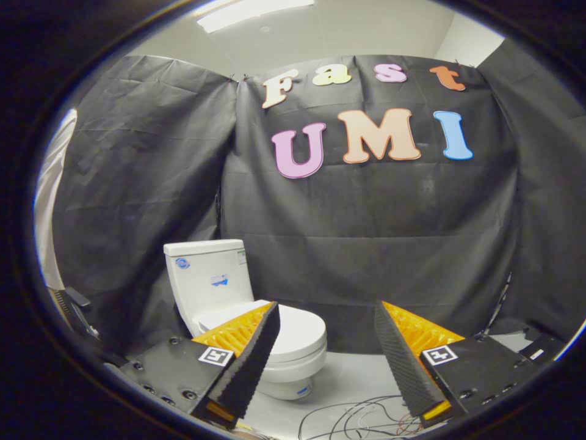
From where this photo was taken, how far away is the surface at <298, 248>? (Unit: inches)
36.2 in.

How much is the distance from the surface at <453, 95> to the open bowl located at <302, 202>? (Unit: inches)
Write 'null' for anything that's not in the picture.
null

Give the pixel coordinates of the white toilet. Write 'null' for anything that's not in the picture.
<297, 360>

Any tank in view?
Yep.

